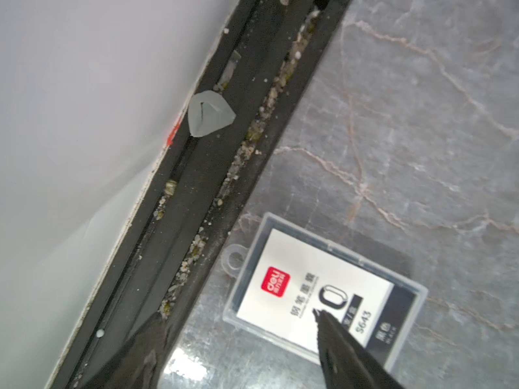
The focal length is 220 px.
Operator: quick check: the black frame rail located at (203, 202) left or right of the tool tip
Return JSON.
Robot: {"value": "left"}
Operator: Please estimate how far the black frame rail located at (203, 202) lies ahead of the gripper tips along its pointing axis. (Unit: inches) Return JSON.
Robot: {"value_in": 2.3}
